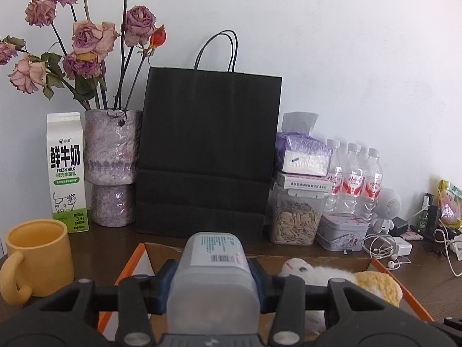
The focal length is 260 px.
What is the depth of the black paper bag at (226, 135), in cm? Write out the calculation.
Real span ≈ 24.8 cm
Edge pixels: (142, 126), (274, 141)
Span in pixels = √((274 - 142)² + (141 - 126)²) = 133 px
Depth = focal length × real span / span in pixels = 260 × 24.8 / 133 = 48.5 cm
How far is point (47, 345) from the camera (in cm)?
4.8
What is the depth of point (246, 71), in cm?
51.9
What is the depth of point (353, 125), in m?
0.55
